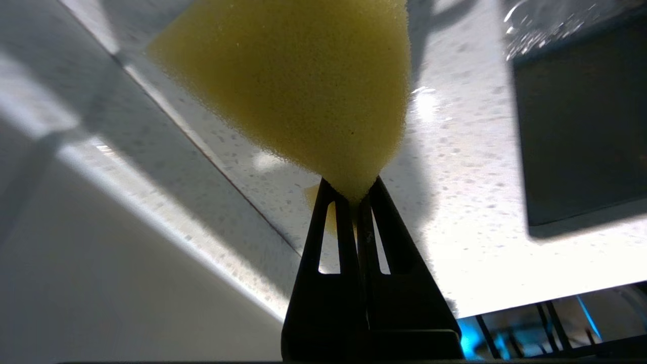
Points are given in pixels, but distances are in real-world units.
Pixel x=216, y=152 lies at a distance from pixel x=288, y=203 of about 55 millimetres.
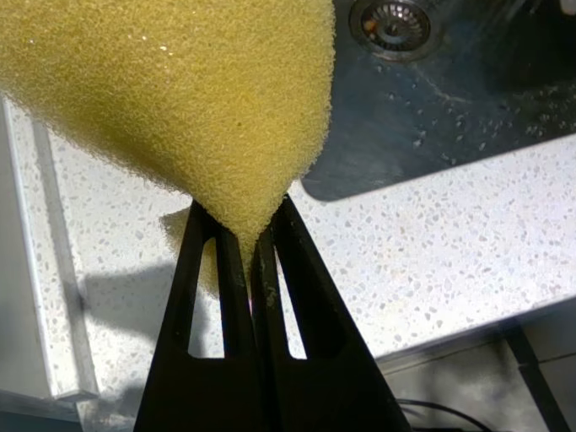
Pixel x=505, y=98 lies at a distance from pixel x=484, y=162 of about 344 millimetres.
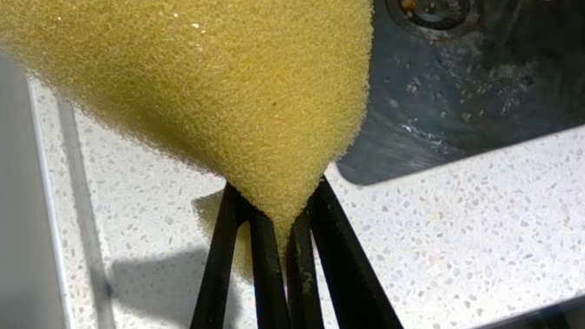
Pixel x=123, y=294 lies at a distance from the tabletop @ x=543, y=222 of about 253 millimetres.
